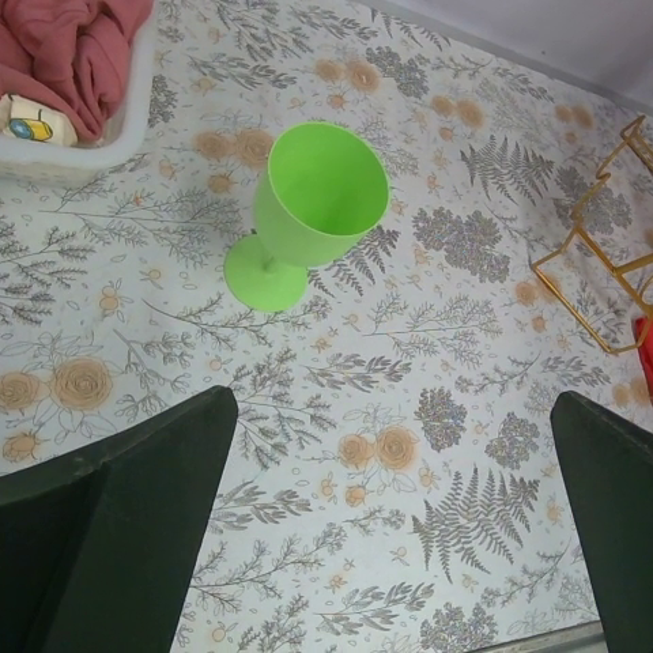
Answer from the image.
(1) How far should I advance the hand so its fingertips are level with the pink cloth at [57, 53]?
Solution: About 10.7 in.
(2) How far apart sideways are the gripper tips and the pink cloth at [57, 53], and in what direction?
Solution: 8.4 in to the left.
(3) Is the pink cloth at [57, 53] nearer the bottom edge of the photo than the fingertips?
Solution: No.
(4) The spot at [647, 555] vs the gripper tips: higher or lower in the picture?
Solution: Lower.
